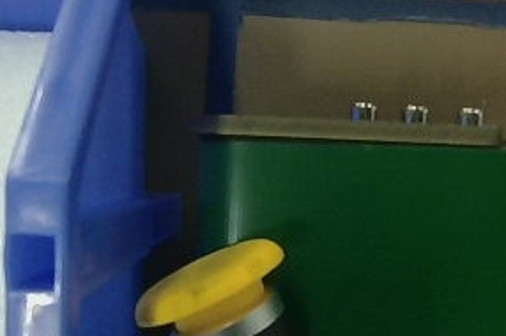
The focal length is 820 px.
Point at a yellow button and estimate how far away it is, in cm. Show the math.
Location: (206, 296)
Opposite edges: (144, 326), (282, 257)
Span in pixels = sqrt((282 - 144)^2 + (326 - 257)^2) = 154 px
Real span ≈ 3.9 cm
Distance from the camera = focal length * real span / span in pixels = 820 * 3.9 / 154 = 20.8 cm
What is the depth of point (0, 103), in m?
0.26
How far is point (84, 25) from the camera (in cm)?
18.0
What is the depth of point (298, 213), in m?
0.21
